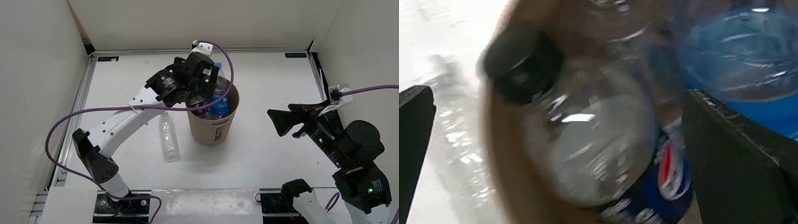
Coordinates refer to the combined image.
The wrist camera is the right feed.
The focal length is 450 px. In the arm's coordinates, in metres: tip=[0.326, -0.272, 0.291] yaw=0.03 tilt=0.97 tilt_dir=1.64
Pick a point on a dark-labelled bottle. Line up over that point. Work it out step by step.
Dark-labelled bottle: at (603, 135)
Where the gripper would land: (562, 96)
Error right in the picture ≈ 0.017 m
Error up in the picture ≈ -0.016 m
Picture right, in the arm's axes = (cos(yaw), sin(yaw)) = (cos(0.03), sin(0.03)) = (1.000, 0.030)
Picture up, in the arm's axes = (-sin(yaw), cos(yaw)) = (-0.030, 1.000)
Move = error right · picture right + error up · picture up = 0.017 · (1.000, 0.030) + (-0.016) · (-0.030, 1.000) = (0.017, -0.015) m
Target = tip + move = (0.326, -0.272) + (0.017, -0.015) = (0.343, -0.287) m
Distance to move = √(0.017² + (-0.015)²) = 0.023 m
Lined up before moving (within 0.02 m)? 0.023 ≥ 0.02, so no
